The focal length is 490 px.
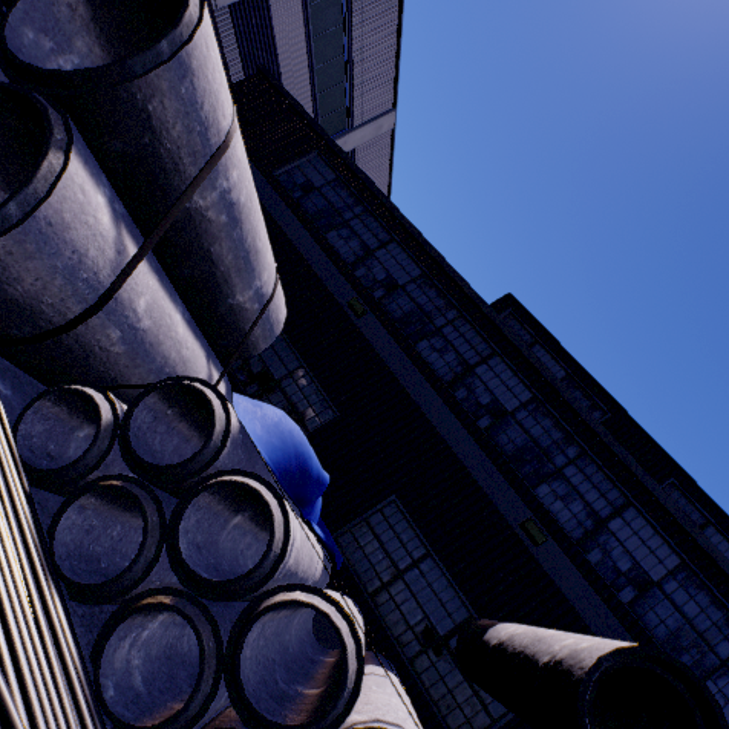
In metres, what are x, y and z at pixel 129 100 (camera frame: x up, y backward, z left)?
(2.43, -4.39, 2.18)

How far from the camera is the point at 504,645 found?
6.10 meters

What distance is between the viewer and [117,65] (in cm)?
420

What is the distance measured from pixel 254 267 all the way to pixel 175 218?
1814mm

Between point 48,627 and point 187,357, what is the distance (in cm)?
403

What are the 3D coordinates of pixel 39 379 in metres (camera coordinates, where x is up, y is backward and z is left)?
(-0.17, -5.32, 3.75)

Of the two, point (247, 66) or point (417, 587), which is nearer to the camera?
point (417, 587)

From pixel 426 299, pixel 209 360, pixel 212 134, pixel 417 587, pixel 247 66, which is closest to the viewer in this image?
pixel 212 134

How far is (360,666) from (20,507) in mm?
2782

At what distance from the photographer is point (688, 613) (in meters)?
9.04

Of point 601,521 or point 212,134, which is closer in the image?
point 212,134

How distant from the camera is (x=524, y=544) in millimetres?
9349

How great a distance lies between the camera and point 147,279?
5290 millimetres

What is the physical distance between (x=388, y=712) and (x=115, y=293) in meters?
4.52

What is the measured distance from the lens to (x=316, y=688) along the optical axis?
468cm

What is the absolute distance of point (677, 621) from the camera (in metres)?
8.98

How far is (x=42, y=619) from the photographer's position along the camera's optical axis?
9.74ft

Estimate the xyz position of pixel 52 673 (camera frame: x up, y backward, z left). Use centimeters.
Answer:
(-190, -282, 192)

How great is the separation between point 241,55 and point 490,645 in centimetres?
1934

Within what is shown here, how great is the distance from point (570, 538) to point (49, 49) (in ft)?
35.2

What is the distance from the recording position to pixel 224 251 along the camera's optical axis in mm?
6606

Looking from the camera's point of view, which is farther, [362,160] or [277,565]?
[362,160]

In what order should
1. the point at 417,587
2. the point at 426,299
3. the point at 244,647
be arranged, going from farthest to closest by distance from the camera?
1. the point at 426,299
2. the point at 417,587
3. the point at 244,647
